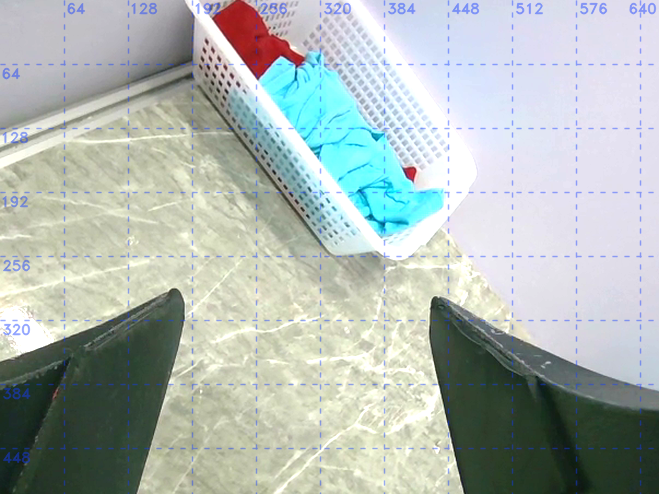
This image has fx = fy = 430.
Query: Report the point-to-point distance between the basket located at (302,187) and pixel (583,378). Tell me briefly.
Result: Between the basket located at (302,187) and pixel (583,378), the distance is 393 mm.
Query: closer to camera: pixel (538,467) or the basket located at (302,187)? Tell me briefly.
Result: Between pixel (538,467) and the basket located at (302,187), the lens is nearest to pixel (538,467).
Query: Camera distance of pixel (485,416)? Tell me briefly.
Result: Along the camera's viewing axis, pixel (485,416) is 97 mm out.
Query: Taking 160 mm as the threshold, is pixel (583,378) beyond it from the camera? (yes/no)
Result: no
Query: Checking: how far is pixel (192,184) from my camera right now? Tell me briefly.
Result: In camera coordinates, pixel (192,184) has a depth of 440 mm.
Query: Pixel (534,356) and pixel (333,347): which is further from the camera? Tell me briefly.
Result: Between pixel (534,356) and pixel (333,347), the greater distance from the camera belongs to pixel (333,347).
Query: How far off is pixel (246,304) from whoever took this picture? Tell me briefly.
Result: Pixel (246,304) appears at a camera distance of 424 mm.
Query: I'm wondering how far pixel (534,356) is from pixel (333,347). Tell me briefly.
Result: The distance separating pixel (333,347) and pixel (534,356) is roughly 385 mm.
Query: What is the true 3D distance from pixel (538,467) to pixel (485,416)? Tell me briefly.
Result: The distance from pixel (538,467) to pixel (485,416) is 23 mm.
